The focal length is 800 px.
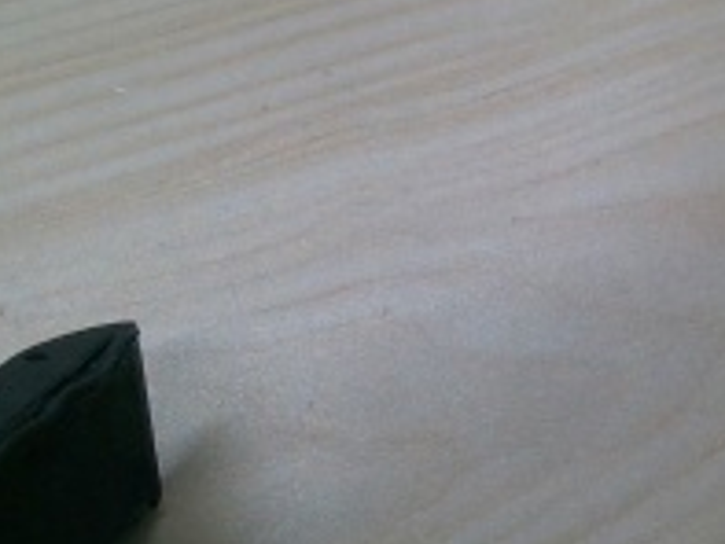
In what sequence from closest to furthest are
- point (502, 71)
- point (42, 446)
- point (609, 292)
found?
1. point (42, 446)
2. point (609, 292)
3. point (502, 71)

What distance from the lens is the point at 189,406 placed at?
10.5cm

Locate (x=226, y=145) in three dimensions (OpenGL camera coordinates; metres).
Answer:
(-0.020, 0.019, -0.125)

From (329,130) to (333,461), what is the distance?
0.052 metres

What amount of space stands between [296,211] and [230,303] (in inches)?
0.66

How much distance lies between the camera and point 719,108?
11.8 centimetres

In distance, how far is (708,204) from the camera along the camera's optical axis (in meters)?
0.110

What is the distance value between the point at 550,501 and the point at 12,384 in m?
0.059

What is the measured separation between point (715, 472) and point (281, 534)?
0.053 meters

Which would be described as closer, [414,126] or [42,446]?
[42,446]

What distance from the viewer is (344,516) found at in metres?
0.095

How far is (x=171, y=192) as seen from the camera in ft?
0.401

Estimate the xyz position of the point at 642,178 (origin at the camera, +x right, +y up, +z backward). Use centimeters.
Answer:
(4.1, 1.4, -11.3)

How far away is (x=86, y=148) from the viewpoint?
0.128 meters

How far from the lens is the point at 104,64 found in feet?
0.448

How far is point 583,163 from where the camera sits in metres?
0.116

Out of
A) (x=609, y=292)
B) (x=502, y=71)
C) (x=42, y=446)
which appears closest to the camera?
(x=42, y=446)

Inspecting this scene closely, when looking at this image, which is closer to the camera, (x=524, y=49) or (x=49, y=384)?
(x=49, y=384)

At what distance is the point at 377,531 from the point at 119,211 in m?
0.060

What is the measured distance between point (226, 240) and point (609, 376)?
5.6 centimetres

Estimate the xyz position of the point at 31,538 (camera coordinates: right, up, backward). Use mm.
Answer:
(-27, -22, -70)

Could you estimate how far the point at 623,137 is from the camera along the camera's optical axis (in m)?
0.117
